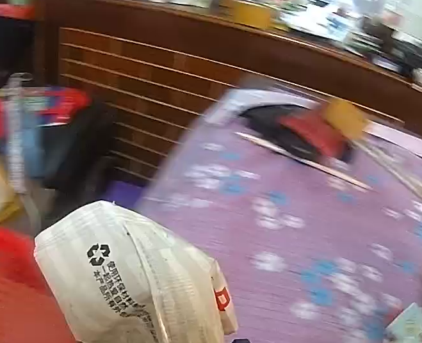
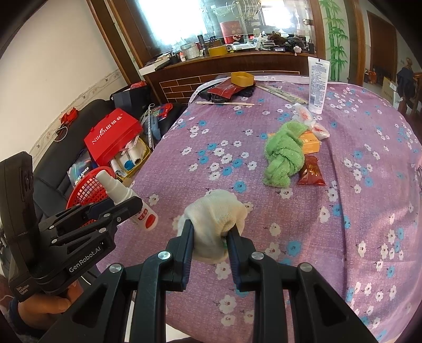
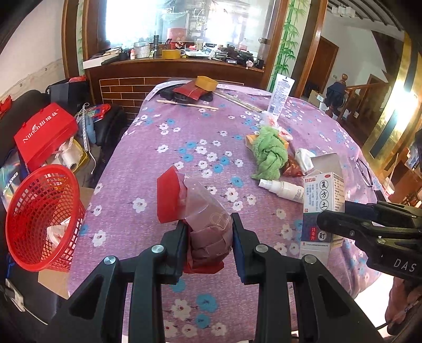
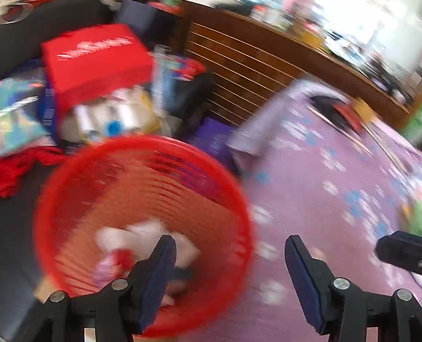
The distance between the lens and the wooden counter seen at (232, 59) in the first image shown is 97.3 centimeters.
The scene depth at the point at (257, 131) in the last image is 60.8 centimeters.
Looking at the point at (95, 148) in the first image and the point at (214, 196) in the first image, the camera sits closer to the point at (214, 196) in the first image.
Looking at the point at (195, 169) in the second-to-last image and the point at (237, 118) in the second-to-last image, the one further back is the point at (237, 118) in the second-to-last image.
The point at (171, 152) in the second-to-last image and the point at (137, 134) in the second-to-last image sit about 10.2 centimeters from each other.
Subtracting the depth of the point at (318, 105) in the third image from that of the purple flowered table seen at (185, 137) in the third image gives -229.1 centimeters.
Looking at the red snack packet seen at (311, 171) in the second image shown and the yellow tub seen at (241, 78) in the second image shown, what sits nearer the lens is the red snack packet.
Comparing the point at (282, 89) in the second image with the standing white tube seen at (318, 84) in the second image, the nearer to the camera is the standing white tube seen at (318, 84) in the second image.
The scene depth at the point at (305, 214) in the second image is 21.5 centimeters.
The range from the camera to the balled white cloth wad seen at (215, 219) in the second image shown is 10.9 centimeters.
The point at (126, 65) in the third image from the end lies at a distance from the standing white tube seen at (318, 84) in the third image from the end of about 149.0 centimeters.
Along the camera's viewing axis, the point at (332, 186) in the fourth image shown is 33.5 centimeters out.
